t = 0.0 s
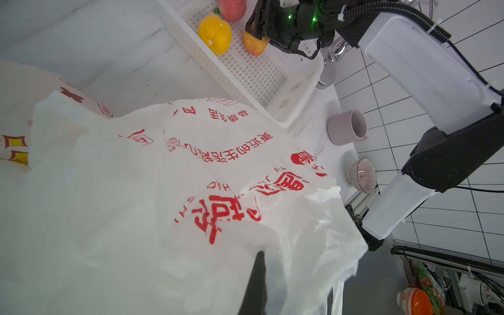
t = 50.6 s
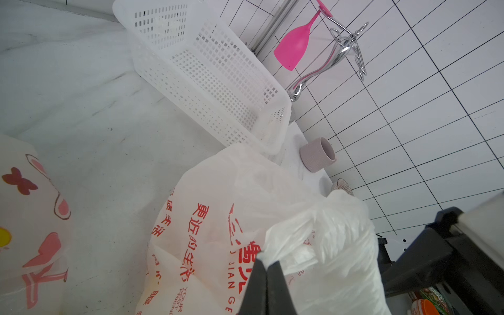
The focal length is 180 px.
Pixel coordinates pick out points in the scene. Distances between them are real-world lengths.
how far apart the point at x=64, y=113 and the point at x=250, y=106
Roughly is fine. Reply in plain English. About 40 centimeters.
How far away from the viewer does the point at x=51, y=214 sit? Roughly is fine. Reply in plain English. Close to 15 centimeters.
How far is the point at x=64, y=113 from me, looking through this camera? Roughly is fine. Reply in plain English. Close to 25 centimeters.
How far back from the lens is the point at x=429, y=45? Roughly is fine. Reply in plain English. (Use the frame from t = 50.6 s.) Maybe 50 centimeters.
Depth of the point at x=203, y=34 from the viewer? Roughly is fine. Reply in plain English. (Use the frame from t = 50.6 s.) Close to 46 centimeters.
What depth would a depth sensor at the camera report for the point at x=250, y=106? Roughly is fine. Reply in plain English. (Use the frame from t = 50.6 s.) About 55 centimeters from the camera.
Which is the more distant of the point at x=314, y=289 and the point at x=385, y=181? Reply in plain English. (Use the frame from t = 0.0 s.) That's the point at x=385, y=181.
